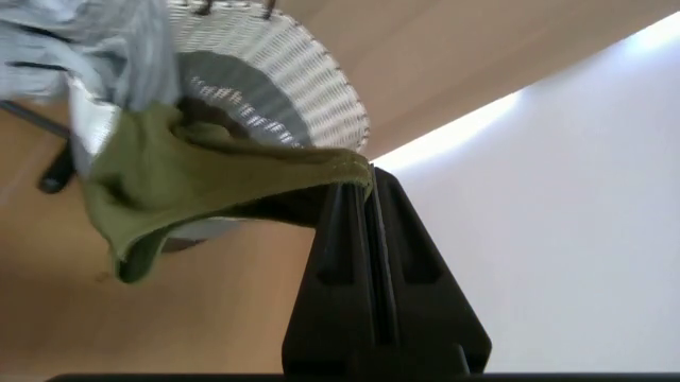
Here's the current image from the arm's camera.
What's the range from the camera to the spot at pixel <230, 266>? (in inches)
Its depth is about 33.3 inches.
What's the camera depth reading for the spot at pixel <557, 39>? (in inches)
Somewhere near 31.6 inches.
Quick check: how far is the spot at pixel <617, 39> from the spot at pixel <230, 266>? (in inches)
Roughly 40.5 inches in a straight line.
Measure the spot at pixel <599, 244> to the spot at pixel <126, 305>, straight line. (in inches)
~35.9 inches
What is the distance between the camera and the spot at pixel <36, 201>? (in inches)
23.5 inches, roughly.
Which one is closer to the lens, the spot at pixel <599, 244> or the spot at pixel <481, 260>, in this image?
The spot at pixel <599, 244> is nearer the lens.
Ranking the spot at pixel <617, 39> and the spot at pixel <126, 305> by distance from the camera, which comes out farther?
The farther one is the spot at pixel <617, 39>.
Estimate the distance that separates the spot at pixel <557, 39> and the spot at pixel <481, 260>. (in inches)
Roughly 21.4 inches.
